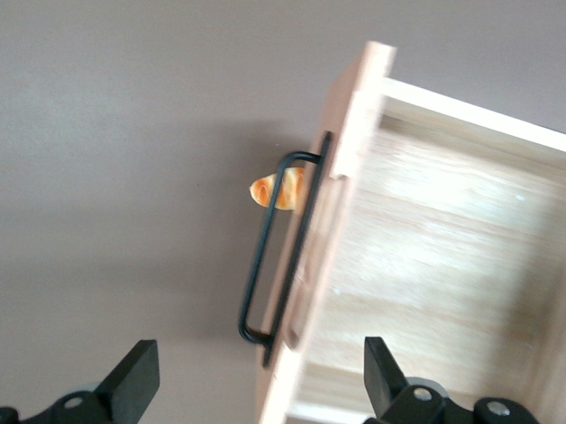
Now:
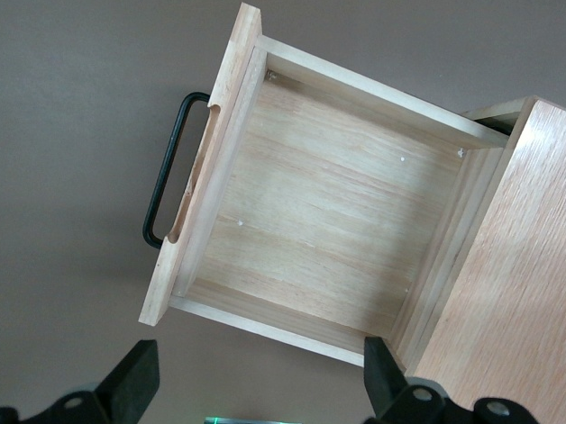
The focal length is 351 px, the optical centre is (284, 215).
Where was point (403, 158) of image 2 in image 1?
[520, 197]
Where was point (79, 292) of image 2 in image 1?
hidden
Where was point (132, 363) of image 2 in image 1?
on the gripper
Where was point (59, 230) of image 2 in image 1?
[97, 294]
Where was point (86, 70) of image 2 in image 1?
[113, 113]
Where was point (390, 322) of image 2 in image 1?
[512, 383]
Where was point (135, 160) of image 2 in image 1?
[177, 209]
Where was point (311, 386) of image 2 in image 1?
out of view
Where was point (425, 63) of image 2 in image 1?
[493, 71]
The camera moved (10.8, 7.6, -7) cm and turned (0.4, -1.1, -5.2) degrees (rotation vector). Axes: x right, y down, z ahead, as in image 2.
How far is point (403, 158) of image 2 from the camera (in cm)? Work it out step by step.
Same point in image 1: (520, 197)
Lens distortion: small
With the camera's turn undone = (520, 197) rotated by (-0.4, 1.1, 5.2) degrees = (530, 221)
Parallax in x = 530 - 403 = 127 px
Pixels from centre = 530 - 284 = 246 px
Depth = (focal length · move right - pixels from centre · move ahead) / parallax = (351 · 10.8 - 246 · (-7)) / 127 = (3790.8 - (-1722)) / 127 = 5512.8 / 127 = 43.4 cm
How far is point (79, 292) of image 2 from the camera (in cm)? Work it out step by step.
Same point in image 1: hidden, so can't triangulate
Depth by eye ≈ 64.1 cm
